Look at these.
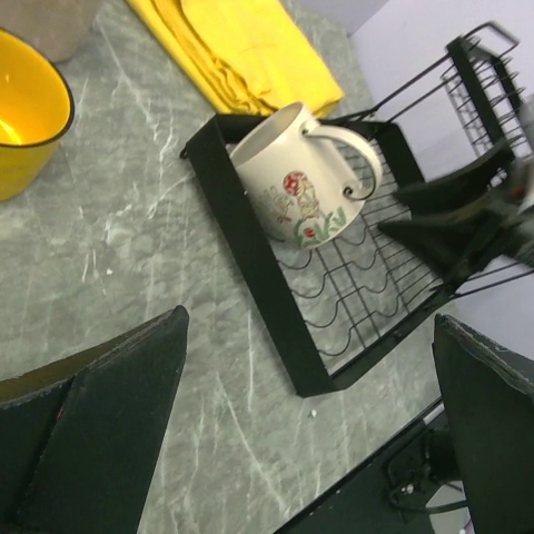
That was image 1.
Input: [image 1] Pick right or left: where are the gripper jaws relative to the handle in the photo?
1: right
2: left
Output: 2
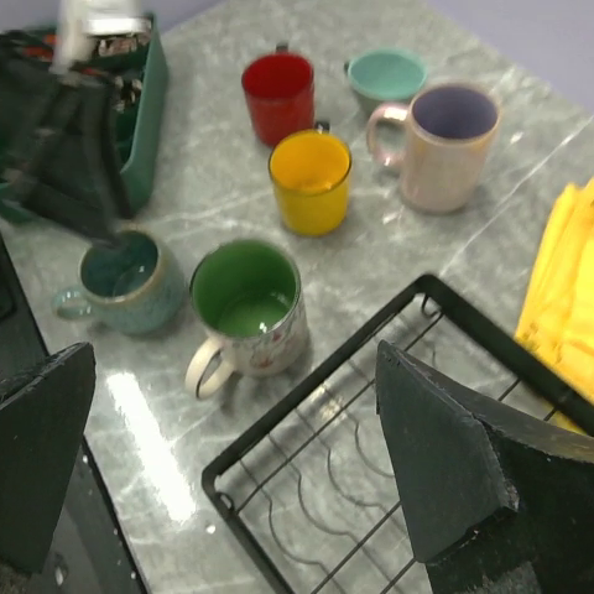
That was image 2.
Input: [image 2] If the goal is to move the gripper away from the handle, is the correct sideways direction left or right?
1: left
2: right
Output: 2
